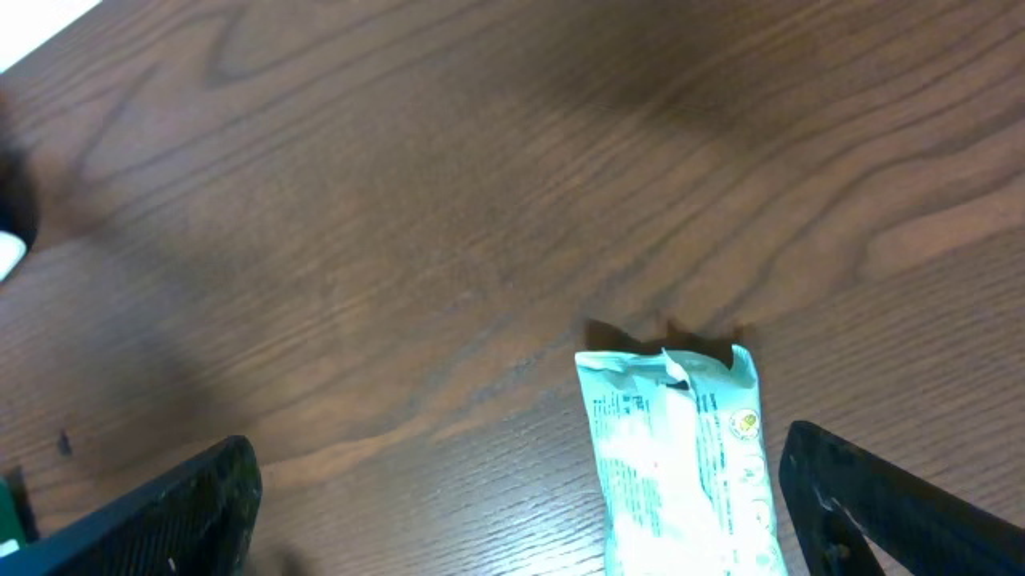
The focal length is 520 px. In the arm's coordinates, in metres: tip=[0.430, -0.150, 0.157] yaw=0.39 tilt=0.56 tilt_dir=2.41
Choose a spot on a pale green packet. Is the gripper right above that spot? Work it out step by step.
Pale green packet: at (681, 456)
Spot straight below the gripper: (592, 384)
Offset right in the picture ≈ 0.037 m
Offset up in the picture ≈ -0.028 m
Picture right, in the arm's axes = (cos(yaw), sin(yaw)) = (cos(0.39), sin(0.39)) = (0.925, 0.380)
Picture up, in the arm's axes = (-sin(yaw), cos(yaw)) = (-0.380, 0.925)
Move = offset right · picture right + offset up · picture up = 0.037 · (0.925, 0.380) + (-0.028) · (-0.380, 0.925) = (0.045, -0.012) m
Goal = tip + move = (0.430, -0.150) + (0.045, -0.012) = (0.475, -0.162) m
Length of the move = √(0.045² + (-0.012)²) = 0.047 m
Lined up (within 0.02 m)? 0.047 ≥ 0.02, so no
